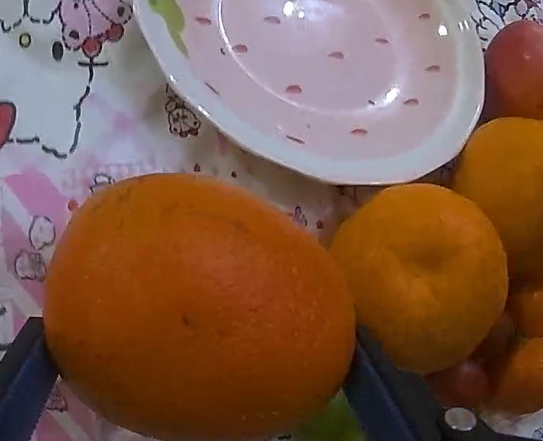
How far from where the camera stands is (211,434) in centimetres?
9.3

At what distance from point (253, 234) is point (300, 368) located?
0.03m

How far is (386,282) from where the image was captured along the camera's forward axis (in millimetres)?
162

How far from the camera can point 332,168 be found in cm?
19.0

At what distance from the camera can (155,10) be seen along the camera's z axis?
7.41 inches

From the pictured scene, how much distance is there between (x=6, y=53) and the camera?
0.18 m

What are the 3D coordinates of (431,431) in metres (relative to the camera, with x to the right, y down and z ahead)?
(0.031, 0.038, 0.073)

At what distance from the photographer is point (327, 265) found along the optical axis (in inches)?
4.32

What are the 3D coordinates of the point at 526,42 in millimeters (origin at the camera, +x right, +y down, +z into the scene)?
(152, -99, 217)

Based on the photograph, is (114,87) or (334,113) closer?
(114,87)

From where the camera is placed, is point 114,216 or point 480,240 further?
point 480,240

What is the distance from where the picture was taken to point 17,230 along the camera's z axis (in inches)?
6.38

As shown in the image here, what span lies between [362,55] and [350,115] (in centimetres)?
4.2

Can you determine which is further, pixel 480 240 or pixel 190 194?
pixel 480 240

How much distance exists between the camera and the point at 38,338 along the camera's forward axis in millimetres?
92

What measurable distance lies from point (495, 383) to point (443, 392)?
0.03 meters

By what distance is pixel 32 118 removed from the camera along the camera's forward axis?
6.96 inches

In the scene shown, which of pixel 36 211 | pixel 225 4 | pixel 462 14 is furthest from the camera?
pixel 462 14

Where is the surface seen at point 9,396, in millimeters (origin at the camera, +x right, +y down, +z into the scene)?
(-49, 35, 72)

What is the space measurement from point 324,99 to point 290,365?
0.17 meters

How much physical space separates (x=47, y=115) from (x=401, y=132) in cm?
17.5

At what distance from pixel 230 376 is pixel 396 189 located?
0.394 ft

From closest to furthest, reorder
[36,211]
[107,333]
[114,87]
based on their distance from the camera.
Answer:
1. [107,333]
2. [36,211]
3. [114,87]
